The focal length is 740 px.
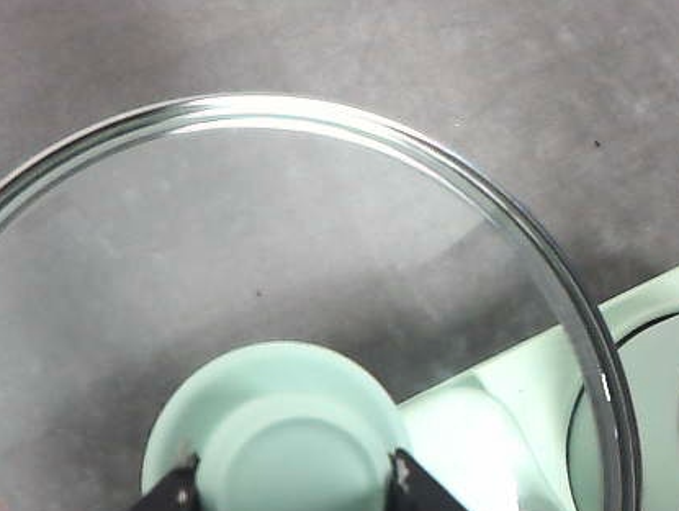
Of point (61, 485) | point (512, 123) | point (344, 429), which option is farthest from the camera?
point (512, 123)

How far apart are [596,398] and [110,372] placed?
0.907 feet

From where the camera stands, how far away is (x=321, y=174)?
42.5 centimetres

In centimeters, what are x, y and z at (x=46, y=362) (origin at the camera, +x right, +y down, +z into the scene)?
(-15.0, 5.5, 37.1)

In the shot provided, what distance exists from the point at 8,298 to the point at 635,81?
0.388 meters

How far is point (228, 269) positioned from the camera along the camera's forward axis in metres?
0.400

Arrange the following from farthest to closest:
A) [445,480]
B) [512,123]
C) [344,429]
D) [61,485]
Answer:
1. [512,123]
2. [61,485]
3. [445,480]
4. [344,429]

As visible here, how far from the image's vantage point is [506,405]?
0.344m

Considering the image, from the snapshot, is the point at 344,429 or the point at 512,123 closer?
the point at 344,429

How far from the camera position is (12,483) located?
352 mm

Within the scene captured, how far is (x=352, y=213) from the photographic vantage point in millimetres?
422

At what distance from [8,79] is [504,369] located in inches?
12.12

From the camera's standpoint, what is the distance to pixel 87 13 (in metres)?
0.431

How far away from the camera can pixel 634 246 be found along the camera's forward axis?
1.458 feet

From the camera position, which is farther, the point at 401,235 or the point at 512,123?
the point at 512,123

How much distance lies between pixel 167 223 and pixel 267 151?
0.071m

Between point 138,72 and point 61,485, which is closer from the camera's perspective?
point 61,485

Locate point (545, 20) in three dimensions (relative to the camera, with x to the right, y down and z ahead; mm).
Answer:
(127, -144, 479)

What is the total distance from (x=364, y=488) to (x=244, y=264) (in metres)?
0.303

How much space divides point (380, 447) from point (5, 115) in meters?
0.365

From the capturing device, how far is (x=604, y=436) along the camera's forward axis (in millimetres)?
160

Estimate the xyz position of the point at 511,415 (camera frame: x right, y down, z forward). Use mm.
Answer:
(73, 68, 316)

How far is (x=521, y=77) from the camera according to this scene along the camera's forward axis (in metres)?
0.465
